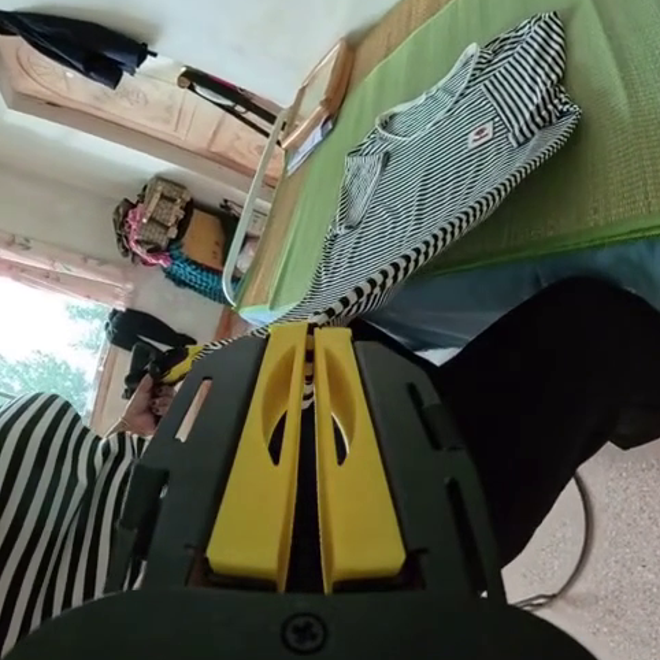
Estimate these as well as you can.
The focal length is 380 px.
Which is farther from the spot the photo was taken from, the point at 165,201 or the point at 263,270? The point at 165,201
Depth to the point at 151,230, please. Approx. 2.49 meters
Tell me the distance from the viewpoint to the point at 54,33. Approx. 1.15 meters
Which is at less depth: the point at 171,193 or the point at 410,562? The point at 410,562
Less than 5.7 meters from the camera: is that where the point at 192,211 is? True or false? True
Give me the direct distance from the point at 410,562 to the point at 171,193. Approx. 2.90 meters
